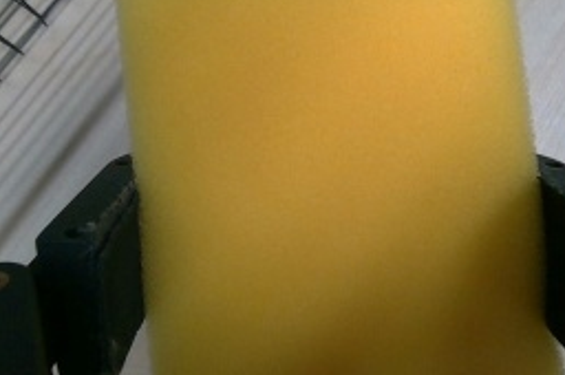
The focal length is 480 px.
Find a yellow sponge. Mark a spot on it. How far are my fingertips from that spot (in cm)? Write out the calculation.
Where the fingertips would meet: pixel (330, 177), depth ≈ 11.4 cm
Yellow sponge: pixel (336, 162), depth ≈ 7.6 cm
Ahead = object depth - fingertip depth = 7.6 - 11.4 = -3.8 cm
Right of the fingertips ≈ -0.2 cm
Down from the fingertips ≈ -0.5 cm
Distance = sqrt(ahead^2 + right^2 + down^2) = sqrt((-3.8)^2 + (-0.2)^2 + (-0.5)^2) = 3.8 cm
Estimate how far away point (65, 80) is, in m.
0.172
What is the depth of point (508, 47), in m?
0.080
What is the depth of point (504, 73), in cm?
8.0
